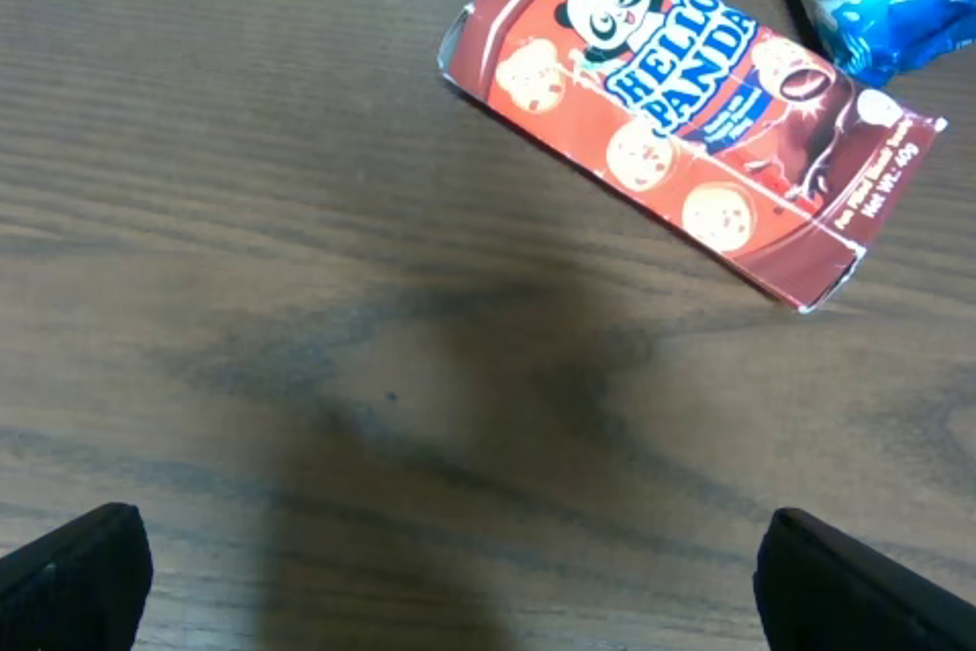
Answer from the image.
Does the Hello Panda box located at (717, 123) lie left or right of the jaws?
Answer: Right
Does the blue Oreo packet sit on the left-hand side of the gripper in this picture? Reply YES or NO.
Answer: NO
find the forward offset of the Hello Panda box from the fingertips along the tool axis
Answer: 131 mm
